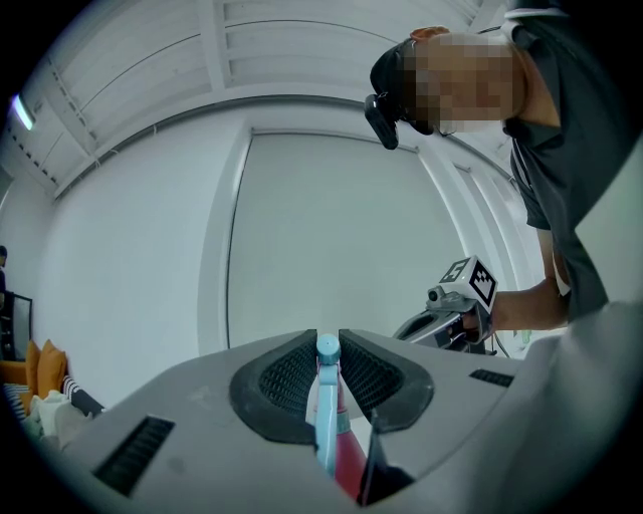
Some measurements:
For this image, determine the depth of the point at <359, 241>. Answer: 75.4 centimeters.
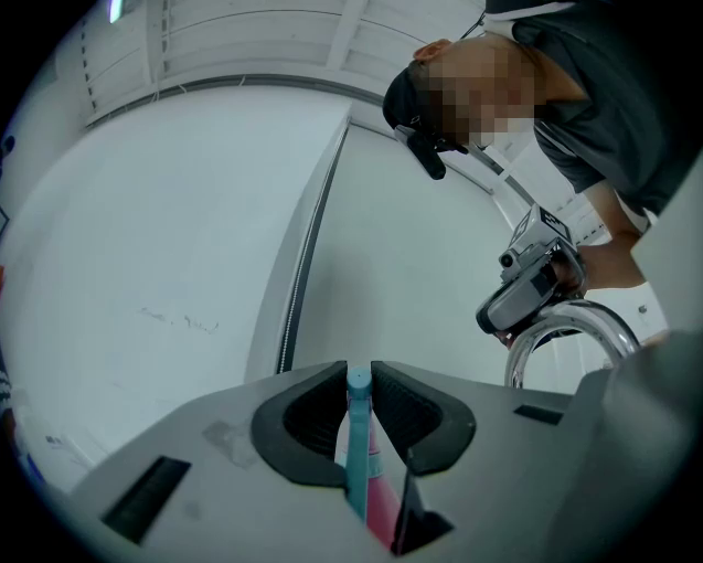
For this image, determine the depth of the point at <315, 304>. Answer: 36.4 centimeters.
